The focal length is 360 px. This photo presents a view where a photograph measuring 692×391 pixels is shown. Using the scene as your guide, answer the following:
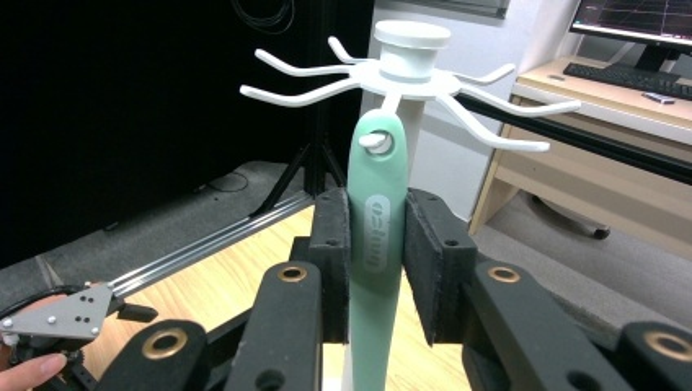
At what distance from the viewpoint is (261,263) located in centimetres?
61.0

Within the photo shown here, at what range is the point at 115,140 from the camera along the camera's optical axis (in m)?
1.276

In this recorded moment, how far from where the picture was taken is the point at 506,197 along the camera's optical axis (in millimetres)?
1881

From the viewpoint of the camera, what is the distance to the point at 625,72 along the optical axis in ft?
4.377

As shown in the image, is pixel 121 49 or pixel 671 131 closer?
pixel 671 131

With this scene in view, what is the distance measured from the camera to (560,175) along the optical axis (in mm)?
1318

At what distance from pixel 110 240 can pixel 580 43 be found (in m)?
2.322

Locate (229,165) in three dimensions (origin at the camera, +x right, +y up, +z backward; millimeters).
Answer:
(-563, 145, -1722)

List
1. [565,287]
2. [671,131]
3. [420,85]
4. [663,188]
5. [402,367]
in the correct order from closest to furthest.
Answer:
[420,85]
[402,367]
[671,131]
[663,188]
[565,287]

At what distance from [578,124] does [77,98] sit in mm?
1649

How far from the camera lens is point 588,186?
4.161ft

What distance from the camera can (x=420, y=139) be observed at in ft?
5.413

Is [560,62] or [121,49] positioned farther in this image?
[560,62]

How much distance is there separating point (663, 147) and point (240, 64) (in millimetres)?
1533

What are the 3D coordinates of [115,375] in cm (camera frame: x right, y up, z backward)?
(-3.3, -2.6, -5.0)

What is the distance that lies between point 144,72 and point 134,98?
0.326 ft

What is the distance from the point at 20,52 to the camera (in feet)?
3.231
